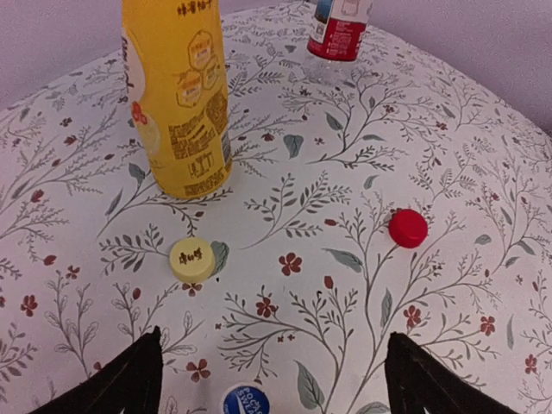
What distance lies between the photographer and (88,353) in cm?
14.5

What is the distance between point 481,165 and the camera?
290 millimetres

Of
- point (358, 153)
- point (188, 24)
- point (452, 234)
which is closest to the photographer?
point (188, 24)

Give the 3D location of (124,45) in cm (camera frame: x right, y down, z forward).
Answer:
(-8.0, -8.5, 13.0)

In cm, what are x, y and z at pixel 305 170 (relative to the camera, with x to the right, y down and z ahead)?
(2.8, -2.8, 25.4)

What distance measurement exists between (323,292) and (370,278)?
3.7 cm

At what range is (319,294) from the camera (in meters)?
0.19

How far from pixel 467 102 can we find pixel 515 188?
18.3cm

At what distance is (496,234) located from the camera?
0.23m

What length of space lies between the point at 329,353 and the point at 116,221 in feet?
0.59

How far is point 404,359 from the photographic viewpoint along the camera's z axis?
0.08 meters

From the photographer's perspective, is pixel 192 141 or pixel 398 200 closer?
pixel 192 141

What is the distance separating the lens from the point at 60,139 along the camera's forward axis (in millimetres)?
255

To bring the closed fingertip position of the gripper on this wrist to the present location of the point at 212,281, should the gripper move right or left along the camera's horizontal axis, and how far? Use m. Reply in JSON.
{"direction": "left", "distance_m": 0.040}

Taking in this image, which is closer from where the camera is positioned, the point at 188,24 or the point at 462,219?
the point at 188,24

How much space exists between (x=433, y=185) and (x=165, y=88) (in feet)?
0.81

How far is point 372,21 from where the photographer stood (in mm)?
583

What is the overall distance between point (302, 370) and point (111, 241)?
16.0cm

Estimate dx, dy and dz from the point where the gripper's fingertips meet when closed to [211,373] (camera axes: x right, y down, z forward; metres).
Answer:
(-0.036, 0.048, 0.057)

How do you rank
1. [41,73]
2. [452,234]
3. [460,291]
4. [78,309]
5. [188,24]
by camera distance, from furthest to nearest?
[41,73] → [452,234] → [460,291] → [78,309] → [188,24]

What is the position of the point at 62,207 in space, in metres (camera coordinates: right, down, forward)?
(-0.179, 0.004, 0.207)

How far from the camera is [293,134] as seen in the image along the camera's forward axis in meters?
0.28

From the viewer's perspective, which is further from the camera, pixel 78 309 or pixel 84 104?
pixel 84 104

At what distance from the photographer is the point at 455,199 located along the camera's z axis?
0.25m

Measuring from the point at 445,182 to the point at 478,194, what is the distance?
1.73 inches

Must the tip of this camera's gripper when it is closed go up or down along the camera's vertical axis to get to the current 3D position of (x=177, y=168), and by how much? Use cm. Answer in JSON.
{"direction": "up", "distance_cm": 7.5}

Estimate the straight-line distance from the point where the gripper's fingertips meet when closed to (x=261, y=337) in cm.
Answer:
8.0
